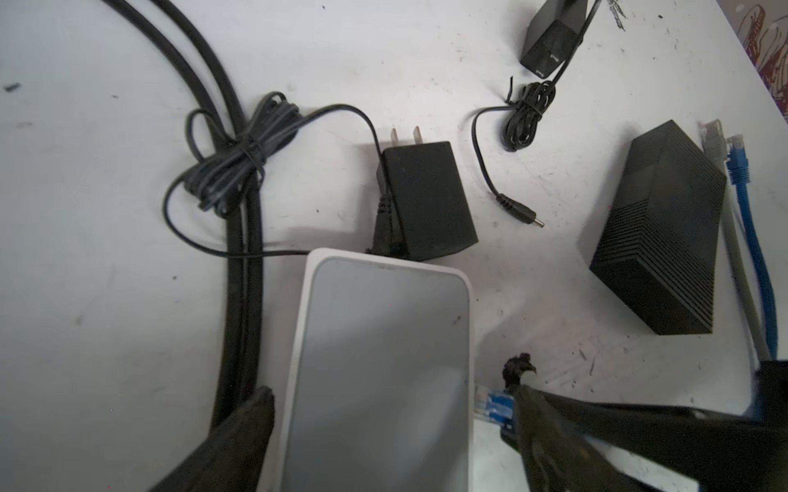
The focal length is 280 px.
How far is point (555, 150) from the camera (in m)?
0.203
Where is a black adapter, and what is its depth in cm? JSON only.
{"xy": [425, 228], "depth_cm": 12.1}
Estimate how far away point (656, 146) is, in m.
0.207
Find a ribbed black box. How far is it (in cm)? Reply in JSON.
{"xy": [655, 255], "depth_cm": 16.4}
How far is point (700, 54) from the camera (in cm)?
33.9
